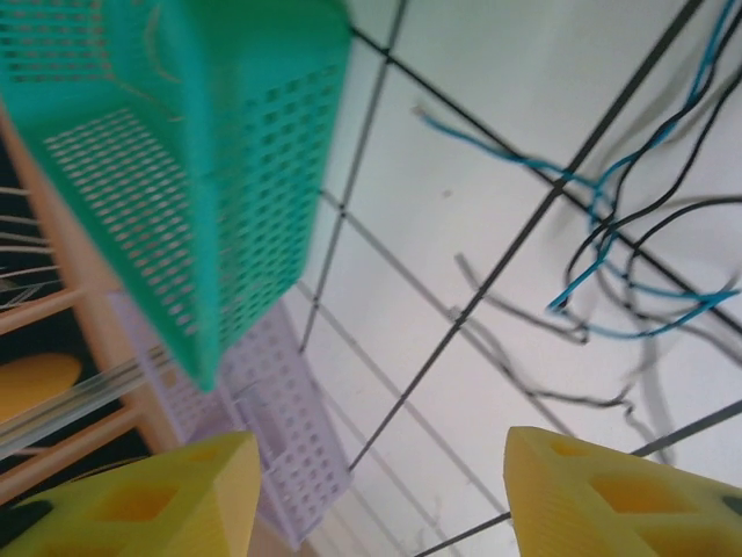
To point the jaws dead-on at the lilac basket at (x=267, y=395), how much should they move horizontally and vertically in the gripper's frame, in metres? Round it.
Move 0.09 metres left and 0.19 metres down.
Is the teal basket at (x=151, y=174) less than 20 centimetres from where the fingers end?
No
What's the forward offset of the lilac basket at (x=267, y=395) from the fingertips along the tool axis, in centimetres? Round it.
Close to 24 centimetres.
